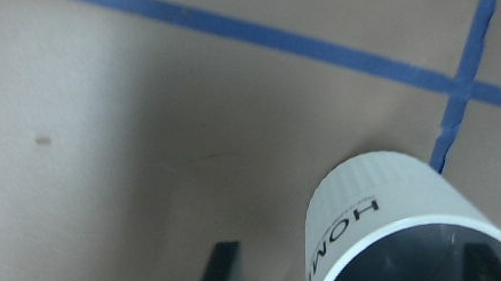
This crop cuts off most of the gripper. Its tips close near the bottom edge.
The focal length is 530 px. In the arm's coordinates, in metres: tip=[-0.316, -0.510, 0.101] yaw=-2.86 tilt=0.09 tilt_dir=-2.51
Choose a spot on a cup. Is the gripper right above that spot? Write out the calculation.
Cup: at (390, 227)
Where the gripper would land: (341, 243)
Offset right in the picture ≈ 0.016 m
Offset up in the picture ≈ 0.007 m
Picture right, in the arm's axes = (cos(yaw), sin(yaw)) = (cos(-2.86), sin(-2.86)) = (-0.961, -0.278)
Picture up, in the arm's axes = (-sin(yaw), cos(yaw)) = (0.278, -0.961)
Move = offset right × picture right + offset up × picture up = 0.016 × (-0.961, -0.278) + 0.007 × (0.278, -0.961) = (-0.013, -0.011) m
New position = tip + move = (-0.316, -0.510) + (-0.013, -0.011) = (-0.329, -0.521) m
Length of the move = √((-0.013)² + (-0.011)²) = 0.017 m
Lined up (within 0.02 m)? 0.017 < 0.02, so yes
